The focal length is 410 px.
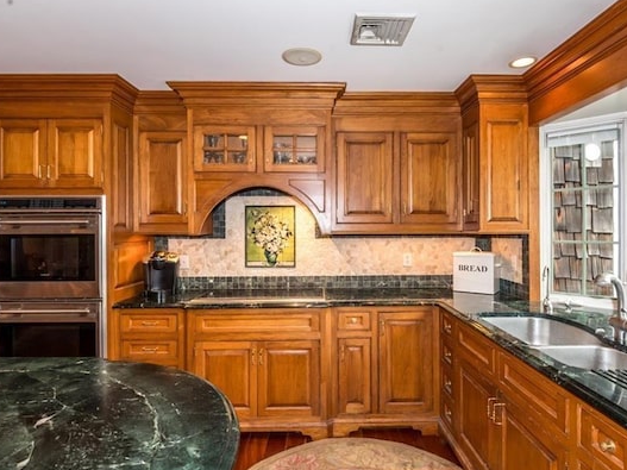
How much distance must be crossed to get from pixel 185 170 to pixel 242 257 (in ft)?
2.79

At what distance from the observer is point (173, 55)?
7.87 ft

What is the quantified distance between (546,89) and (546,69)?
0.14 meters

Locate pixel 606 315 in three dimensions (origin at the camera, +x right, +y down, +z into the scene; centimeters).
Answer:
(166, 46, 227)

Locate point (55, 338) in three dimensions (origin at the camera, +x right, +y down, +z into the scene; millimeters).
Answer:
(-1731, 696, 2801)

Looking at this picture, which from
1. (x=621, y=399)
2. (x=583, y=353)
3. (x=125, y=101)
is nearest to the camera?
(x=621, y=399)

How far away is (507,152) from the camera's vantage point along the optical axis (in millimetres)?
2793

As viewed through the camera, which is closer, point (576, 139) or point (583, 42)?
point (583, 42)

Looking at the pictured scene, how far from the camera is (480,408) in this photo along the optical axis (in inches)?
85.6

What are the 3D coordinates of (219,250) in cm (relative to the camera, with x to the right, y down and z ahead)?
(-80, 13, 350)

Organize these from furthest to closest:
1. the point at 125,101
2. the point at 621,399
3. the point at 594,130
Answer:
the point at 125,101
the point at 594,130
the point at 621,399

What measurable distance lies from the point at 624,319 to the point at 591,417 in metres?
0.87

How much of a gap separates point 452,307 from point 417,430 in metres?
1.00

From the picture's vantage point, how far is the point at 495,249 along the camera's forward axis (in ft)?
10.8

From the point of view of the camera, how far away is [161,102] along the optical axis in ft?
10.2

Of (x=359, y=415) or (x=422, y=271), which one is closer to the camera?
(x=359, y=415)

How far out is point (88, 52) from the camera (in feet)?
7.85

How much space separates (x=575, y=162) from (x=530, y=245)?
2.04 ft

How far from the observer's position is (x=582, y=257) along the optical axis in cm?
264

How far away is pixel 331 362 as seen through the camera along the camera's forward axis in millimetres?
2901

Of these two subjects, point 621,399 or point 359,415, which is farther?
point 359,415

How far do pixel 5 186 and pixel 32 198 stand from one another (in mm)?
206

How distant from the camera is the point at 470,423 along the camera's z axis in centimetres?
231
